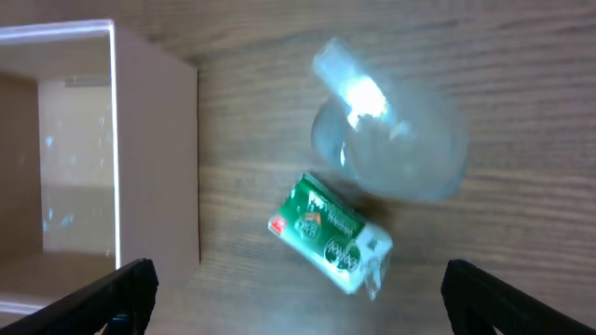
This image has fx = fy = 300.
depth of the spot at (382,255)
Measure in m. 0.229 m
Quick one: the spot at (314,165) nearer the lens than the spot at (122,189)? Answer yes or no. No
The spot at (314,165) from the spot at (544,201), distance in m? 0.180 m
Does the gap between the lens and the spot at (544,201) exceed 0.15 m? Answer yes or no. Yes
